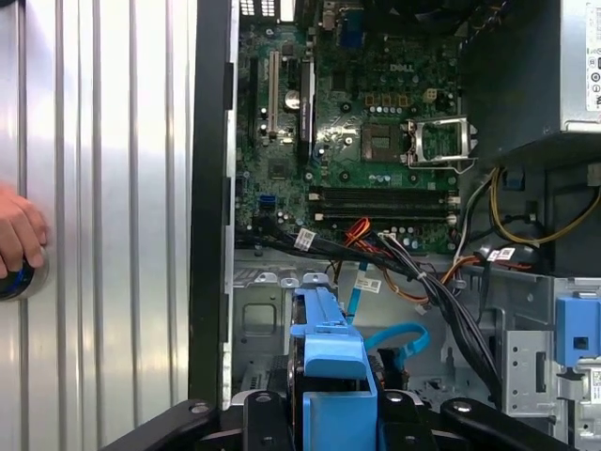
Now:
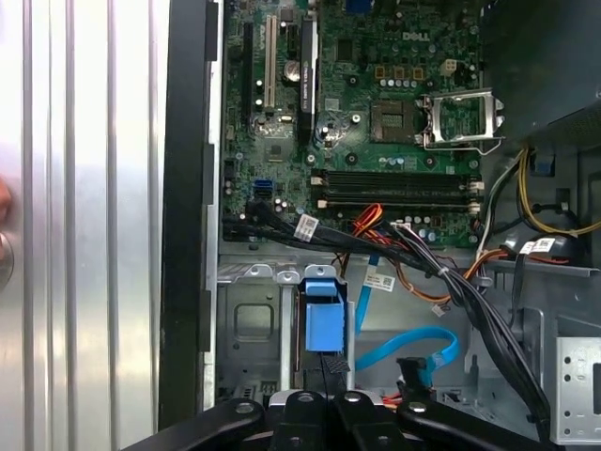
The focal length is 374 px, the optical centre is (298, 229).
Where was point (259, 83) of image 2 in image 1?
[263, 110]
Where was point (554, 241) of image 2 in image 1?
[515, 250]
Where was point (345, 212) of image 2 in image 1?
[339, 223]
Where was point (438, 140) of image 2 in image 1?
[420, 160]
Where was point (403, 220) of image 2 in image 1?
[389, 230]
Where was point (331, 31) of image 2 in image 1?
[326, 64]
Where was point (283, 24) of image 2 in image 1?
[284, 59]
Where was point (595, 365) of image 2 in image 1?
[538, 353]
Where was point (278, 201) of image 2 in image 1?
[280, 214]
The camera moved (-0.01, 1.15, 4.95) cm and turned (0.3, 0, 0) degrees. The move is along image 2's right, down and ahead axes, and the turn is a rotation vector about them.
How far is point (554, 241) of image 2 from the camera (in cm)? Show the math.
In image 1: (515, 250)
Lens distortion: small
Without the rotation = (515, 250) rotated by (-0.3, 0, 0) degrees = (515, 252)
Parallax in x = 515 - 554 = -39 px
Pixels from centre = 515 - 298 = 217 px
Depth = (focal length * move right - pixels from centre * move ahead) / parallax = (374 * (-0.01) - 217 * 4.95) / (-39) = (-3.74 - 1074.15) / (-39) = -1077.89 / (-39) = 27.6 cm
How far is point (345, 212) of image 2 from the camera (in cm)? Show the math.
In image 1: (339, 223)
Lens distortion: small
Without the rotation = (339, 223) rotated by (-0.3, 0, 0) degrees = (339, 225)
Parallax in y = 225 - 212 = 13 px
Pixels from centre = 225 - 229 = -4 px
Depth = (focal length * move down - pixels from centre * move ahead) / parallax = (374 * 1.15 - (-4) * 4.95) / 13 = (430.1 - (-19.8)) / 13 = 449.9 / 13 = 34.6 cm
